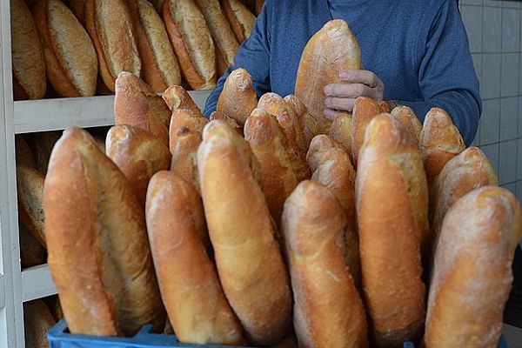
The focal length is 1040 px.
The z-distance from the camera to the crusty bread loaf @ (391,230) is 1.4 m.
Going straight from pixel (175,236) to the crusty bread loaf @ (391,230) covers 0.3 m.
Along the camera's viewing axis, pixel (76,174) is 1.4 m out.
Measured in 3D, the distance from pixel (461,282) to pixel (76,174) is 0.5 m.
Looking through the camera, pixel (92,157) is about 1.4 m away.
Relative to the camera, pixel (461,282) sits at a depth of 1.4 m.
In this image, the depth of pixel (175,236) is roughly 1.4 m.
